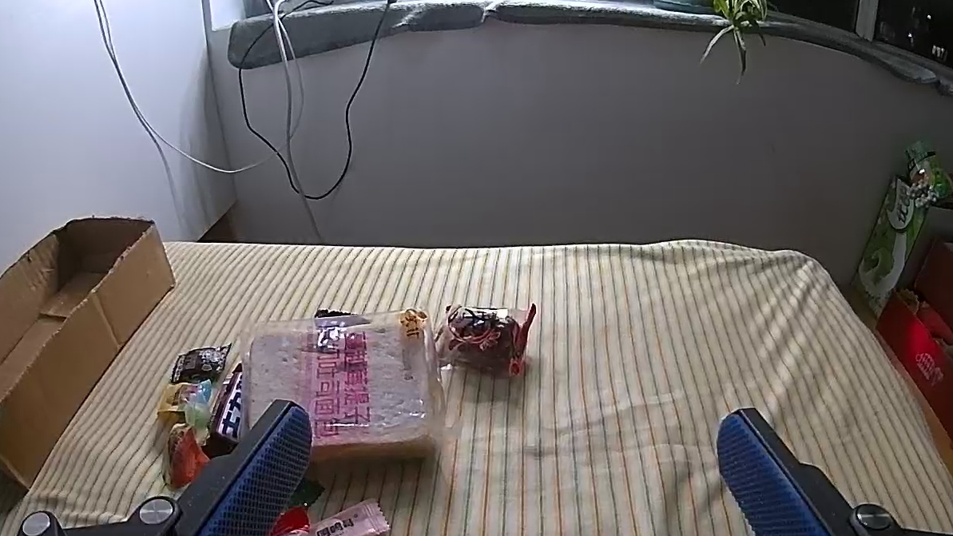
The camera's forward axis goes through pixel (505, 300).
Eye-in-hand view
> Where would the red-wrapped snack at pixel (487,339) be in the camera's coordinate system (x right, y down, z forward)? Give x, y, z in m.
[-0.014, 0.042, 0.296]
